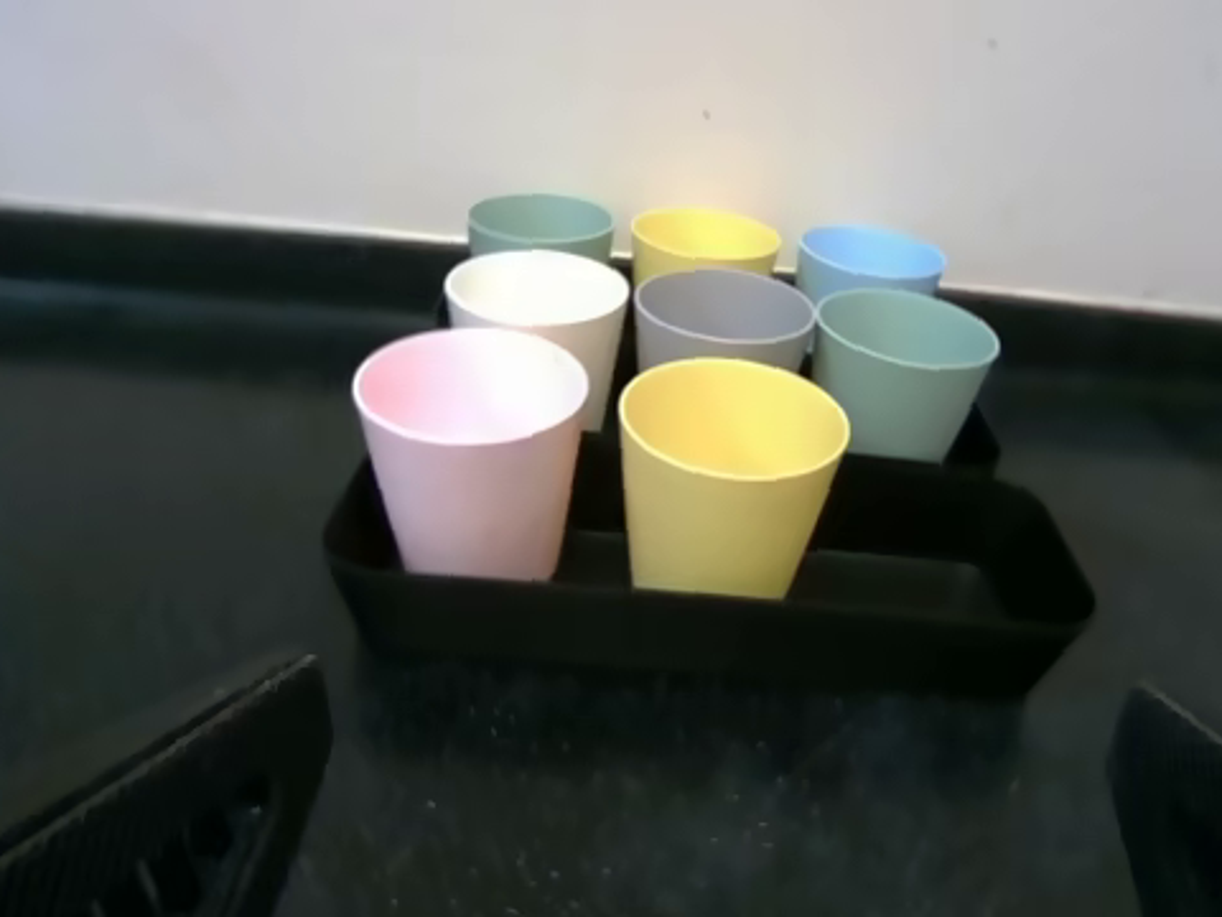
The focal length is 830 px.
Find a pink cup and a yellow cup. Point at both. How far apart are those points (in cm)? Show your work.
Pink cup: at (472, 396), depth: about 30.4 cm
Yellow cup: at (731, 424), depth: about 29.8 cm
Gap in the image plane: about 9.6 cm
Depth gap = 30.4 - 29.8 = 0.6 cm
Distance = sqrt(gap in the image plane^2 + depth gap^2) = sqrt(9.6^2 + 0.6^2) = 9.6 cm
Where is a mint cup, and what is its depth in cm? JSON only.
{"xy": [894, 322], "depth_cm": 37.3}
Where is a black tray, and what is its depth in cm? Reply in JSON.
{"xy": [986, 574], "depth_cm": 34.7}
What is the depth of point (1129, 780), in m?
0.094
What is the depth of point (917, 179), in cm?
46.0
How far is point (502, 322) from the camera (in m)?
0.314
